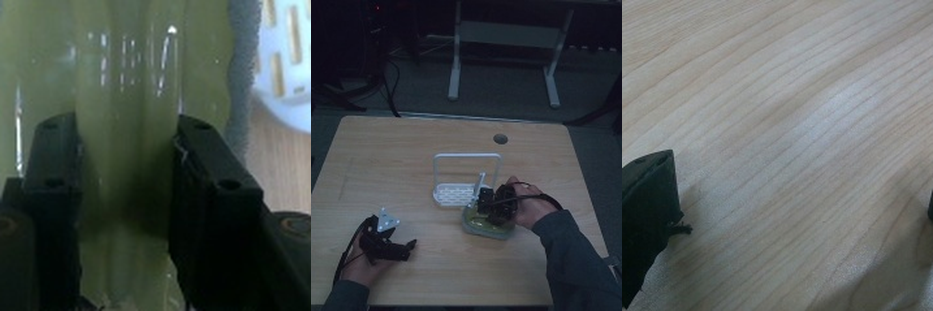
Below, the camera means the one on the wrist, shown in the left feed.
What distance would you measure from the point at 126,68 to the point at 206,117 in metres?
0.04

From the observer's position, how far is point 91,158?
9.2 cm

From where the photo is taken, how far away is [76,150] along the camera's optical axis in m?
0.09

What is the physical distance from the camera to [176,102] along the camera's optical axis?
0.316ft

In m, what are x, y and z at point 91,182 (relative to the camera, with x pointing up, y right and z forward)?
(-0.005, -0.013, 0.093)

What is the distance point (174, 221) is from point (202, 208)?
0.01 meters

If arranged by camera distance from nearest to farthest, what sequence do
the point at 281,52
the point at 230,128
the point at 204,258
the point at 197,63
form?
the point at 204,258, the point at 197,63, the point at 230,128, the point at 281,52

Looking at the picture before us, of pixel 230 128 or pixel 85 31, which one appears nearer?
pixel 85 31

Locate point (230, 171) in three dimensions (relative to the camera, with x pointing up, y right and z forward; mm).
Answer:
(-3, 12, 84)

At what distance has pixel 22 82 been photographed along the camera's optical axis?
101mm

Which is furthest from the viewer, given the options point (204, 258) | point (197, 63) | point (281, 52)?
point (281, 52)

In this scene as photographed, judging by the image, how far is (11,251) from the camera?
6.4 cm

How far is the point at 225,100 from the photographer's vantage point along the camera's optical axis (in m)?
0.13

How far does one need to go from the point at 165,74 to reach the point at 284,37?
108 mm

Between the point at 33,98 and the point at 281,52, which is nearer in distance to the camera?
the point at 33,98

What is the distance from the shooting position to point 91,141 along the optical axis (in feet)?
0.30

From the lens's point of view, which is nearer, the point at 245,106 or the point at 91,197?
the point at 91,197

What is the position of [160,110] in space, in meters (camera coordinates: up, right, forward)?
(0.009, 0.001, 0.095)

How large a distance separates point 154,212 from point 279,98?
0.333 feet

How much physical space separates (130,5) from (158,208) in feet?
0.13

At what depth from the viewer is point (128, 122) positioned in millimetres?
93

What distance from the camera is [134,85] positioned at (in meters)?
0.09
